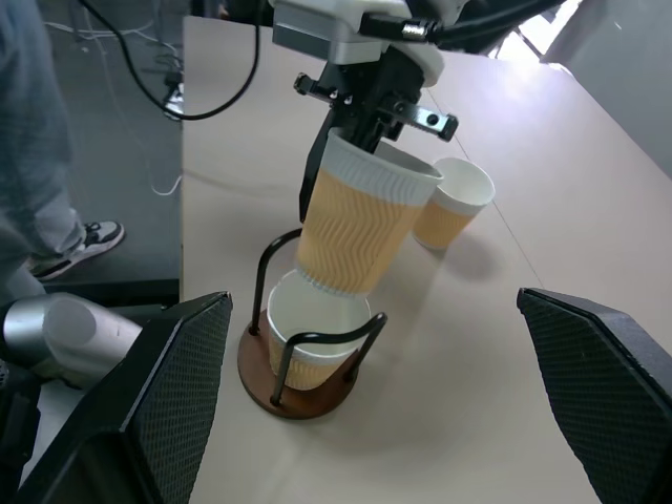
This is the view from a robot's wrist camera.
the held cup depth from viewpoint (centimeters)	22.3
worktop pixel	547,222
